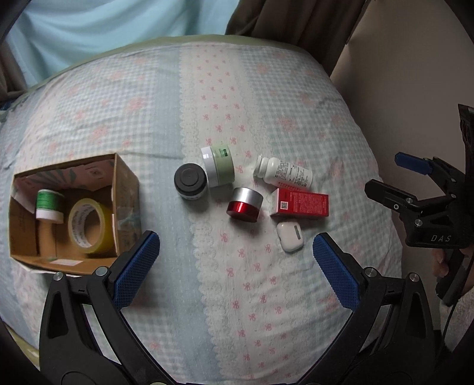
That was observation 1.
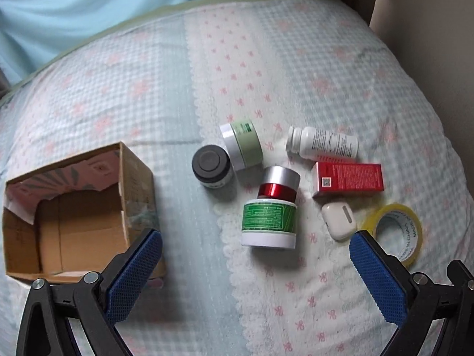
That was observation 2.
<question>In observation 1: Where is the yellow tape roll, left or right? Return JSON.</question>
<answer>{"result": "left"}</answer>
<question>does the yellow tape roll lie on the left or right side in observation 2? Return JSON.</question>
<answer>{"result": "right"}</answer>
